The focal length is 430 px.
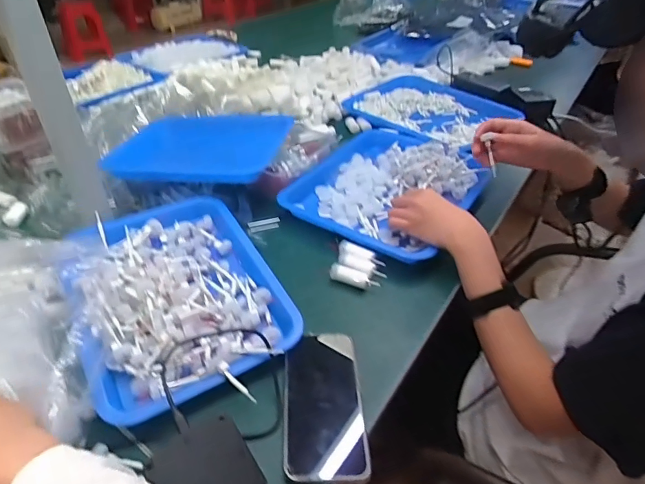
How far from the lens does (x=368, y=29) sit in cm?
151.0

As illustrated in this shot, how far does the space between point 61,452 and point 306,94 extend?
89.2 cm

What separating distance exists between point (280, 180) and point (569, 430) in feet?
1.666

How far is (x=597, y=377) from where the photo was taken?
22.27 inches

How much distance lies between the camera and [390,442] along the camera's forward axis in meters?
0.779

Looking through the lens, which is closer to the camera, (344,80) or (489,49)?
(344,80)

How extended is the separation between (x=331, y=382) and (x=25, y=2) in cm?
48.7

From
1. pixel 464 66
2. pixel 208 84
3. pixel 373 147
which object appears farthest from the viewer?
pixel 464 66

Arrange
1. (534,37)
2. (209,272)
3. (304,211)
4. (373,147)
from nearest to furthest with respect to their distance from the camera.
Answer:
(534,37) → (209,272) → (304,211) → (373,147)

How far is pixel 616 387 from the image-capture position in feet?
1.830

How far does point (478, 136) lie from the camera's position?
25.60 inches

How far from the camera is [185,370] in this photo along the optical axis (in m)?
0.452

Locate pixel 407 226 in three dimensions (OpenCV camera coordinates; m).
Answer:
(0.118, -0.021, 0.605)

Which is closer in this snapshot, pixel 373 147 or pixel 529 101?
pixel 373 147

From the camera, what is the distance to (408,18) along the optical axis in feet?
4.672

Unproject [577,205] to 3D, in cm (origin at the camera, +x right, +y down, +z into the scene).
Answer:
(41.3, -5.9, 71.3)

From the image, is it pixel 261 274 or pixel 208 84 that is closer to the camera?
pixel 261 274

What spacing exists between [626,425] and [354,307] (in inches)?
15.13

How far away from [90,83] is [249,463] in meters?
1.026

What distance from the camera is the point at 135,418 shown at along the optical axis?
39.4 centimetres

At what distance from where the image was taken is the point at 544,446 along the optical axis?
1.882 ft

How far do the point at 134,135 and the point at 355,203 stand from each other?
0.420m

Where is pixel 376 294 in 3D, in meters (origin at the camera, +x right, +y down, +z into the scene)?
(0.069, 0.068, 0.557)
